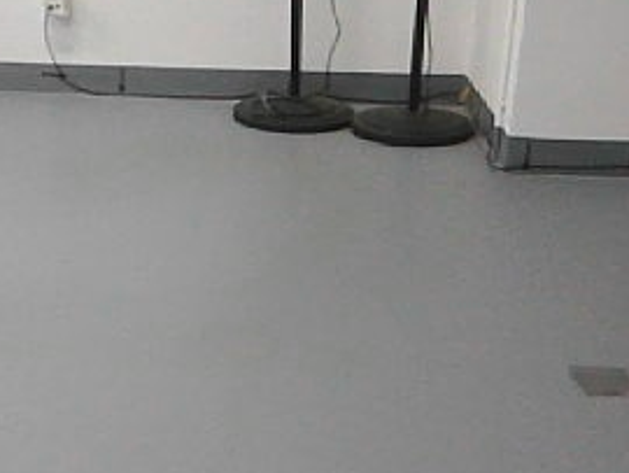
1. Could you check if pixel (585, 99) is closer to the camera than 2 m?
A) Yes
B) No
B
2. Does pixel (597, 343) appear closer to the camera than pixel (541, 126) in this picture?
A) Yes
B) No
A
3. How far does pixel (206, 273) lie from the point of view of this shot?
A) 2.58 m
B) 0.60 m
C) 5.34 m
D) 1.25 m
A
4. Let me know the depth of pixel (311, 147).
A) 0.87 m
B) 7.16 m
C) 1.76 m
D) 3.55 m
D
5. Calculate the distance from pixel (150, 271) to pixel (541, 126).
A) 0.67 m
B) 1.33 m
B
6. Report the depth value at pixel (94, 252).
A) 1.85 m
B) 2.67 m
B
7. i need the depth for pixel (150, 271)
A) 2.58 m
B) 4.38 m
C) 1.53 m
A
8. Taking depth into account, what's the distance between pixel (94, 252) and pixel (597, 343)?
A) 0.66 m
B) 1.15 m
B
